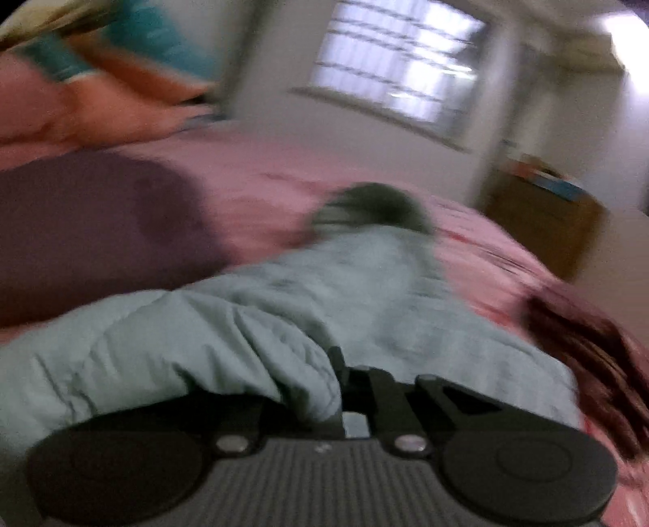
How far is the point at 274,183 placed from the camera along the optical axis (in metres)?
0.699

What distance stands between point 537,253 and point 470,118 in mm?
1265

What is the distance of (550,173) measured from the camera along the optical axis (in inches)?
67.98

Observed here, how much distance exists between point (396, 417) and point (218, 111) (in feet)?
8.196

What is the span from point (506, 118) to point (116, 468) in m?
2.936

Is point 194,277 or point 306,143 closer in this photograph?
point 194,277

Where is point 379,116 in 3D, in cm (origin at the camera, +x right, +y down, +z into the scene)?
(41.8, -135.2, 211.5)

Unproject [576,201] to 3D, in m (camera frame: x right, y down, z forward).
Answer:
(1.563, -0.539, 1.370)

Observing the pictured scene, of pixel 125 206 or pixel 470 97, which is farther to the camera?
pixel 470 97

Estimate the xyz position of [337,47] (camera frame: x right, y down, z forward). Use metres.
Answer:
(0.090, -1.943, 1.902)

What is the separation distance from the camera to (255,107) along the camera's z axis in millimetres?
2067

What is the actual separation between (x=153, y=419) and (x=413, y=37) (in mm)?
2867

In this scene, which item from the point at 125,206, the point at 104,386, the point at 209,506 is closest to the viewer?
the point at 209,506

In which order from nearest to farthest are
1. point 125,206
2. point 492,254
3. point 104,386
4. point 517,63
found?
point 104,386 → point 125,206 → point 492,254 → point 517,63

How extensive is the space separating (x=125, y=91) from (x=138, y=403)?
2.897 feet

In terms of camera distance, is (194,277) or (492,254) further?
(492,254)

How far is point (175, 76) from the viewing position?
2.137 ft

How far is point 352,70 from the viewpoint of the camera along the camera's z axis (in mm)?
2018

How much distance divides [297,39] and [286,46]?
105mm

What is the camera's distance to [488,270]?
2.050ft

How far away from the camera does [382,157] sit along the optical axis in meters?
2.281

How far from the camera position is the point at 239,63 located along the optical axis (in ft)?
5.858

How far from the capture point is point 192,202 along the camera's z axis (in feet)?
0.985
